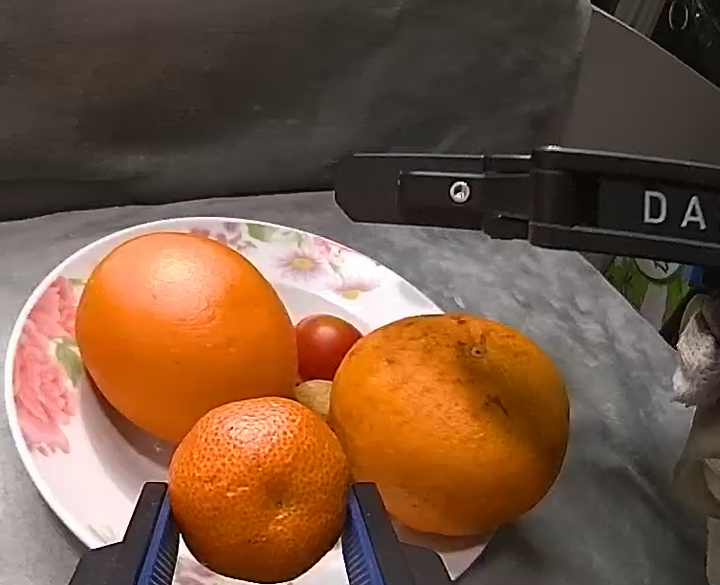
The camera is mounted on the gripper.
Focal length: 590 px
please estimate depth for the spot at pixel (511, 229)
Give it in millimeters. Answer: Somewhere near 133 millimeters.
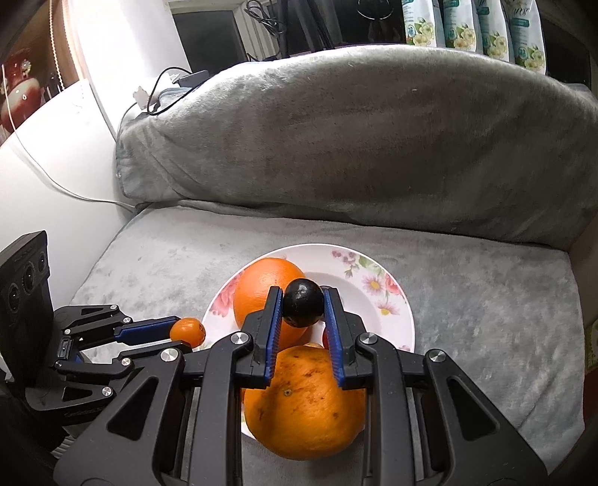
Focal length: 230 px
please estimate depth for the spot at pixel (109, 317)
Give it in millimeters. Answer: Somewhere near 138 millimeters.
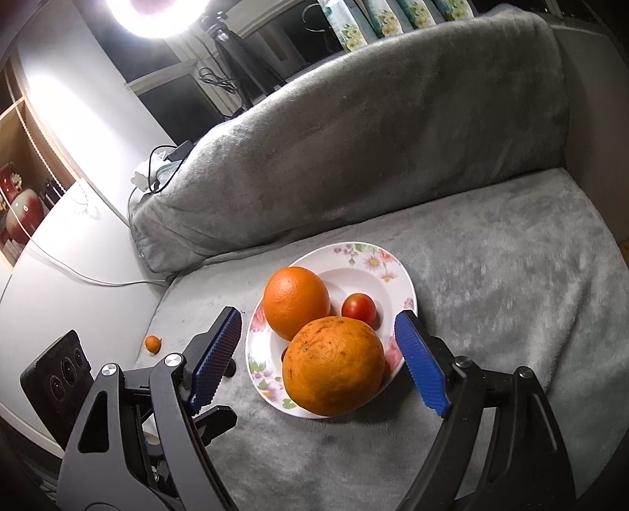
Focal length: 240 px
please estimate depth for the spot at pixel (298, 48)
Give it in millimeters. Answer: Somewhere near 882 millimeters.
